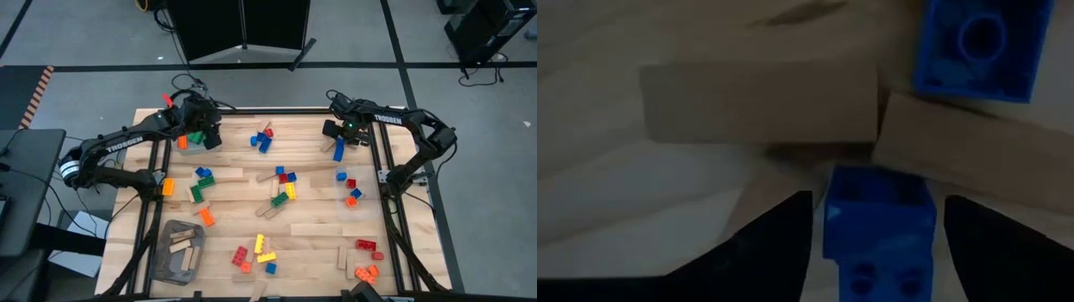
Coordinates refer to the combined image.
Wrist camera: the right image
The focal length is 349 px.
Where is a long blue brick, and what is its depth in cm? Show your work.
Pixel: (878, 256)
Endpoints: (823, 249), (932, 254)
Size in the image = √((932 - 823)² + (254 - 249)²) = 109 px
Actual size ≈ 3.3 cm
Depth = focal length · actual size / size in the image = 349 · 3.3 / 109 = 10.6 cm
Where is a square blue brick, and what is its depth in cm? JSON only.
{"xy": [984, 37], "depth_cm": 10.1}
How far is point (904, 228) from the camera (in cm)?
10.1
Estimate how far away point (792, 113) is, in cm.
11.5
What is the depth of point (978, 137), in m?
0.112
